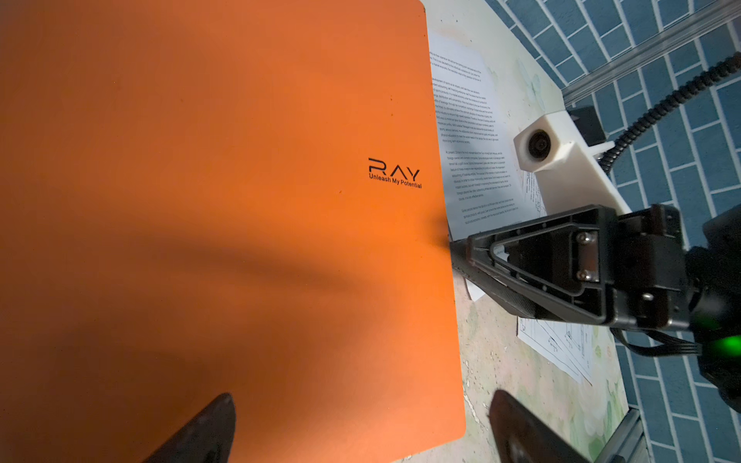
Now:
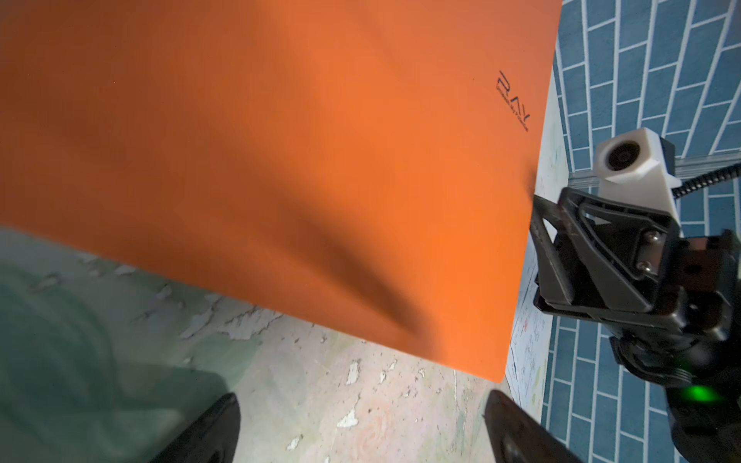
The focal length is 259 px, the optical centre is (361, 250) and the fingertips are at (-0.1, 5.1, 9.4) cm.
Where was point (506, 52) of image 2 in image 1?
[369, 135]
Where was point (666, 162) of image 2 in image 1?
[583, 133]
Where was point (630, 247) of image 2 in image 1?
[566, 256]
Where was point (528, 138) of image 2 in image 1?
[425, 192]
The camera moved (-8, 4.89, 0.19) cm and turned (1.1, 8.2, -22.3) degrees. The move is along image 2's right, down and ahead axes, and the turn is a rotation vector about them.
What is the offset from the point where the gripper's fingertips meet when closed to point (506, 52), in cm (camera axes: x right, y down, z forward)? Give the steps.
In image 1: (369, 135)
Lens distortion: small
Corrected for the turn = (369, 135) rotated by (-1.1, -8.2, 22.3) degrees = (374, 146)
Parallax in x = 374 - 506 = -132 px
Pixels from centre = 374 - 361 = 13 px
Depth = (focal length * move right - pixels from centre * move ahead) / parallax = (259 * (-8) - 13 * 0.19) / (-132) = (-2072 - 2.47) / (-132) = -2074.47 / (-132) = 15.7 cm
Right of the camera ~ 8.8 cm
Down from the camera ~ -11.3 cm
From the fingertips = (right, down, depth) - fingertips = (8.8, -11.3, 15.7) - (-0.1, 5.1, 9.4) = (8.9, -16.4, 6.3) cm
Between the fingers? no
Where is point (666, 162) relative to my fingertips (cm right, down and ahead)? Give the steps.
In image 1: (583, 133)
Lens distortion: small
Corrected for the turn = (583, 133) rotated by (-1.1, -8.2, 22.3) degrees = (548, 227)
Parallax in x = 548 - 666 = -118 px
Pixels from centre = 548 - 361 = 187 px
Depth = (focal length * move right - pixels from centre * move ahead) / parallax = (259 * (-8) - 187 * 0.19) / (-118) = (-2072 - 35.53) / (-118) = -2107.53 / (-118) = 17.9 cm
Right of the camera ~ 21.1 cm
Down from the camera ~ -5.8 cm
From the fingertips = (right, down, depth) - fingertips = (21.1, -5.8, 17.9) - (-0.1, 5.1, 9.4) = (21.2, -10.9, 8.5) cm
Between the fingers? no
